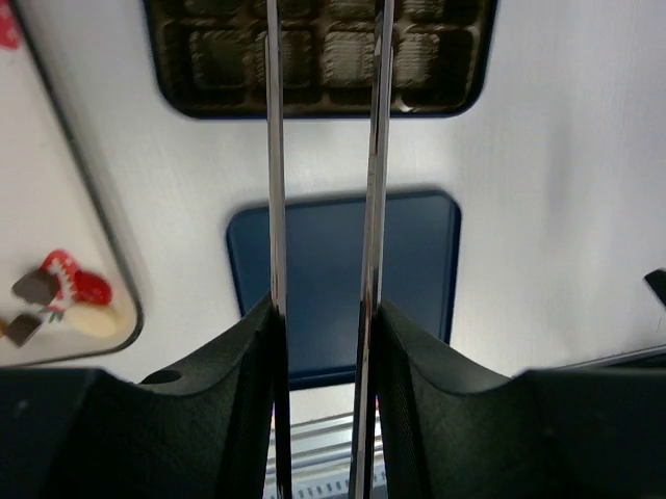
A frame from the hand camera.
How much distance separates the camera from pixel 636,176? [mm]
About 335 millimeters

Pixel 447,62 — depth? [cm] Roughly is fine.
About 25 centimeters

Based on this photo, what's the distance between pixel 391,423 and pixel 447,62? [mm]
About 236 millimeters

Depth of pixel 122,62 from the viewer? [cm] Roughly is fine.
About 26 centimeters

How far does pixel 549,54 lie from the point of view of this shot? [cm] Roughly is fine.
About 28 centimeters

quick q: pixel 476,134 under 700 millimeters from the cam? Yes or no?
Yes

